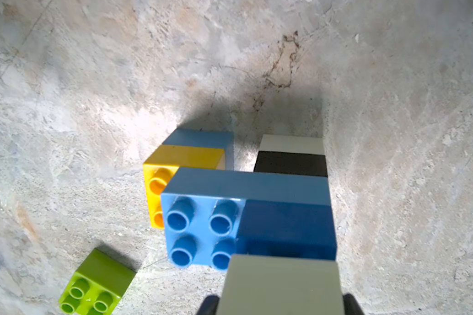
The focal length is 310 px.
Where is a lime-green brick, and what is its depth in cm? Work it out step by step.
Location: (97, 287)
Opposite edges: (73, 276), (117, 303)
Span in the image = √((117 - 73)² + (303 - 276)²) = 52 px
Physical span ≈ 3.1 cm
Distance from the camera = focal length × physical span / span in the image = 310 × 3.1 / 52 = 18.5 cm
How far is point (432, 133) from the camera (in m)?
0.166
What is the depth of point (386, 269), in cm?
20.4
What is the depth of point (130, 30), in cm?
15.1
